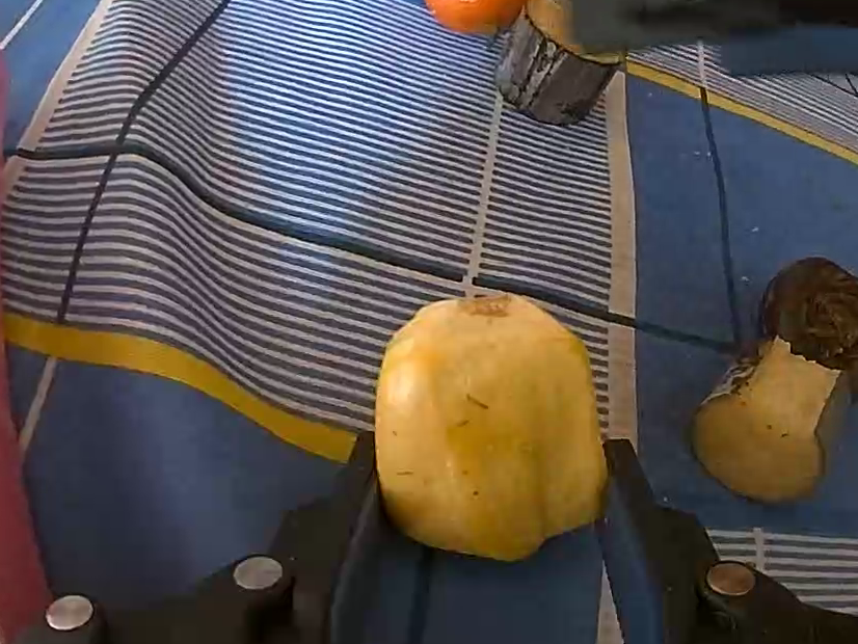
Input: the peeled yellow chunk located at (487, 427) how wide
(Unit: mm)
Output: 37 mm.
Input: What depth would a depth sensor at the camera report for the peeled yellow chunk located at (487, 427) in mm?
Output: 96 mm.
